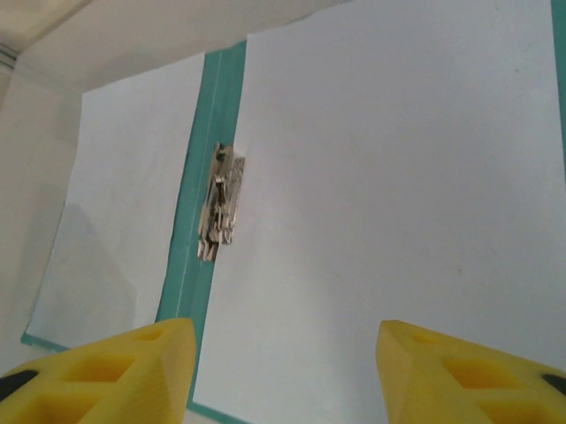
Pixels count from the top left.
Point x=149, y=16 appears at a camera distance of 43.8 cm.
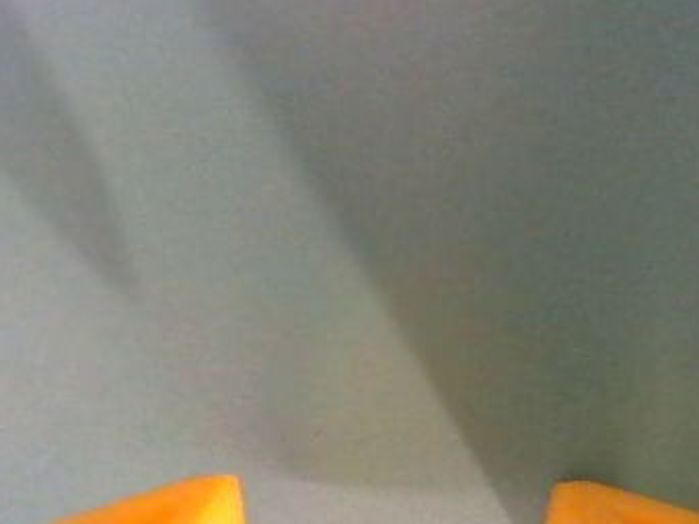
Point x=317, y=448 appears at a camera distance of 9.9 cm.
